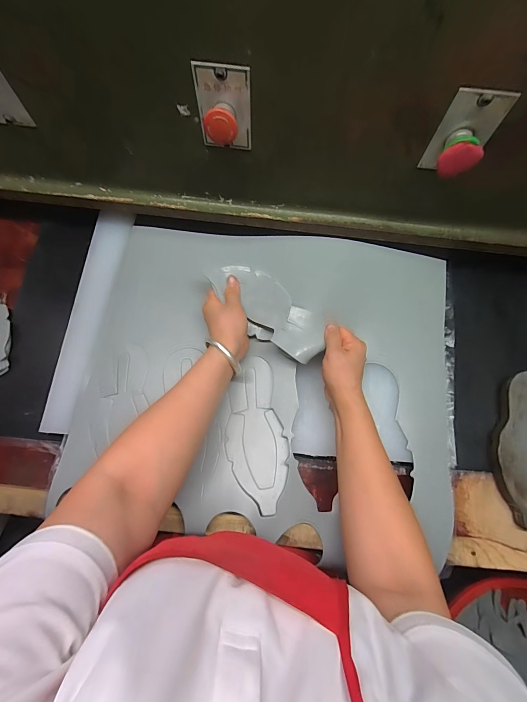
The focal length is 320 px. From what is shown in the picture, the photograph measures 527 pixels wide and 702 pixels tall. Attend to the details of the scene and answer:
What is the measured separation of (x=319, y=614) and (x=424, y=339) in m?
0.414

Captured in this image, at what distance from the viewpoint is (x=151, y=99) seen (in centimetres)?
35.8

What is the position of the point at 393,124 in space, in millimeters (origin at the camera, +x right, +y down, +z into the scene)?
(145, -253, 352)

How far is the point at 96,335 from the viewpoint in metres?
0.494

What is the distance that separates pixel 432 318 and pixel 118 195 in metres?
0.535

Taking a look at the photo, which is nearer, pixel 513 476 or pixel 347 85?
pixel 347 85

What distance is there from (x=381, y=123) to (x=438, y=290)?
0.275 m

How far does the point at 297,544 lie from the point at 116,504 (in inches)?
10.08

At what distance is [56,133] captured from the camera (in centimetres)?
42.2

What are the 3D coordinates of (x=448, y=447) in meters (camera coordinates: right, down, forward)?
(0.263, 0.137, 0.449)

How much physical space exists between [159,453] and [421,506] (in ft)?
1.211

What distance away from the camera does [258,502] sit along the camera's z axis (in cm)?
40.4

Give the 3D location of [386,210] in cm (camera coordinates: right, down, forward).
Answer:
(18.5, -21.2, 47.6)

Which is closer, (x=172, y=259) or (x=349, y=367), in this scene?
(x=349, y=367)

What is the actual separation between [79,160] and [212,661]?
1.926 ft

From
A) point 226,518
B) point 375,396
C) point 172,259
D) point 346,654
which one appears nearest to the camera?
point 346,654

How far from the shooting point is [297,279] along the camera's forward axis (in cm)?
56.3

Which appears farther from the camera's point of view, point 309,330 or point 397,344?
point 397,344

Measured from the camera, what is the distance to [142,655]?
16.4cm

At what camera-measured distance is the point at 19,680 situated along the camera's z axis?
0.505 ft

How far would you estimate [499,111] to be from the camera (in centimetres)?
32.6

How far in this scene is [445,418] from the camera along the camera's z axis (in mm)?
460

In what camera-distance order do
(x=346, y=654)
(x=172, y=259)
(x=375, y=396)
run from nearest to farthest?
(x=346, y=654) < (x=375, y=396) < (x=172, y=259)
